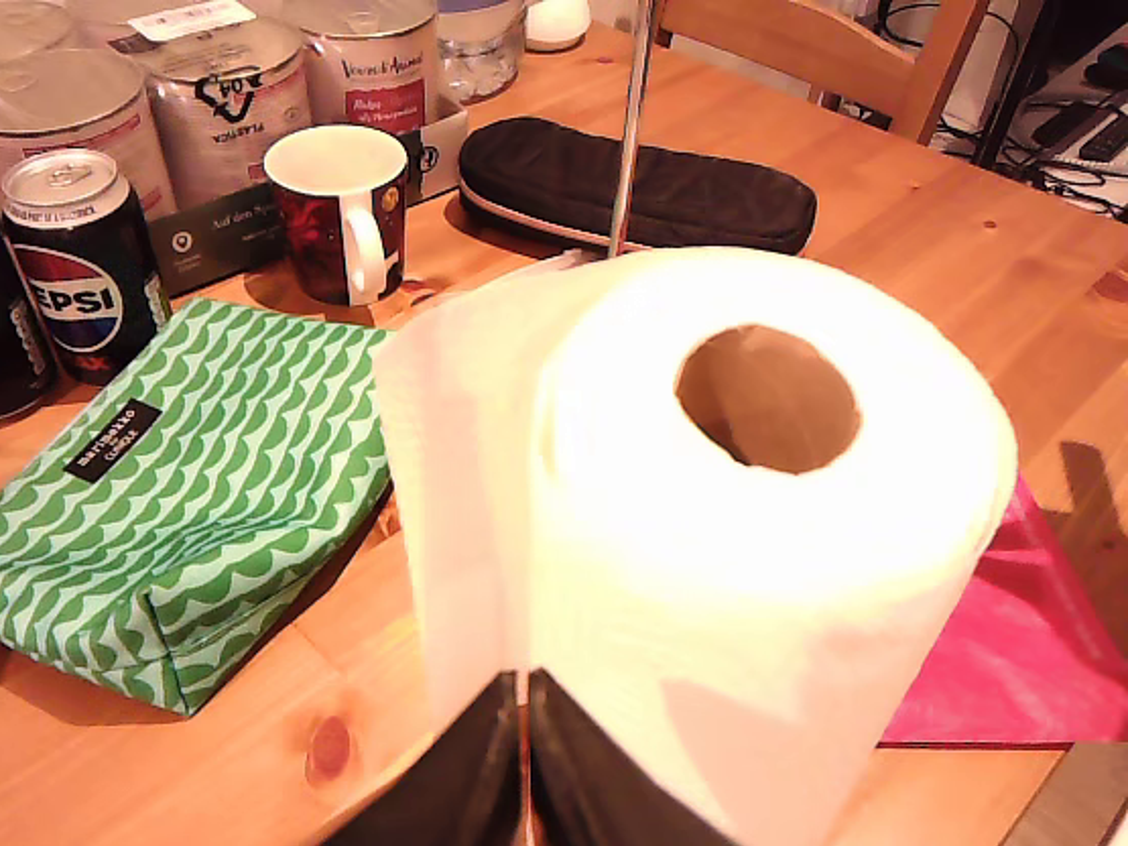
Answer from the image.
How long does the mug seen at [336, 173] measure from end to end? 10.5 cm.
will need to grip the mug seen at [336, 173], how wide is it 6.9 cm.
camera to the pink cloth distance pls 39.2 cm.
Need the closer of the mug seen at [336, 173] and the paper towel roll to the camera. The paper towel roll.
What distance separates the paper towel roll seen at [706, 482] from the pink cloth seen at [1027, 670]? 30.8 cm.
